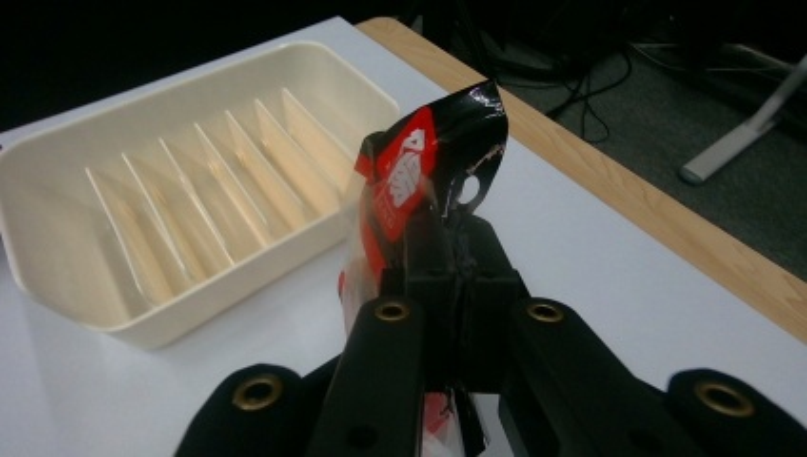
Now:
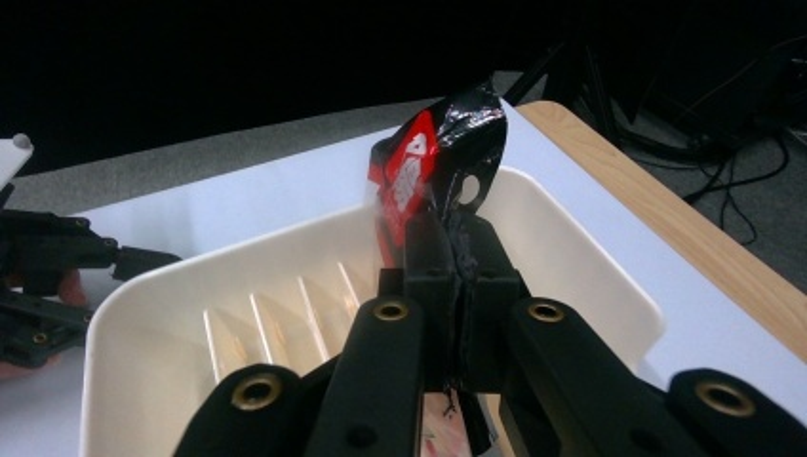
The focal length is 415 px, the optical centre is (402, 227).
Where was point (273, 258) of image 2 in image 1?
[135, 125]
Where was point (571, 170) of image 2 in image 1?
[394, 64]
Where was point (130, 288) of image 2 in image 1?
[15, 148]
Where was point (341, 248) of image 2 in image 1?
[192, 117]
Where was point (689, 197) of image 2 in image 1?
[556, 109]
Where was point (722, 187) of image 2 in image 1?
[581, 98]
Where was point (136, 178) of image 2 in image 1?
hidden
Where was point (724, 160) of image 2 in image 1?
[582, 75]
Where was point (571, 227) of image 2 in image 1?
[352, 74]
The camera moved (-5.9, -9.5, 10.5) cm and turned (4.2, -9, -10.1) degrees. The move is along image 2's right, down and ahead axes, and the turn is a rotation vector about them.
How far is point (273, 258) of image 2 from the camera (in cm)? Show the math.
Same point in image 1: (135, 125)
Lens distortion: small
Corrected for the turn = (135, 125) rotated by (-4.2, 9, 10.1) degrees = (239, 128)
Parallax in y = 128 - 258 = -130 px
Pixels from centre = 128 - 227 = -99 px
Depth = (focal length × move down - pixels from centre × move ahead) / parallax = (415 × (-9.5) - (-99) × 10.5) / (-130) = (-3942.5 - (-1039.5)) / (-130) = -2903 / (-130) = 22.3 cm
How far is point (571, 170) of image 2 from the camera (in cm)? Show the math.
Same point in image 1: (394, 64)
Lens distortion: small
Corrected for the turn = (394, 64) rotated by (-4.2, 9, 10.1) degrees = (485, 103)
Parallax in x = 485 - 571 = -86 px
Pixels from centre = 485 - 402 = 83 px
Depth = (focal length × move right - pixels from centre × move ahead) / parallax = (415 × (-5.9) - 83 × 10.5) / (-86) = (-2448.5 - 871.5) / (-86) = -3320 / (-86) = 38.6 cm
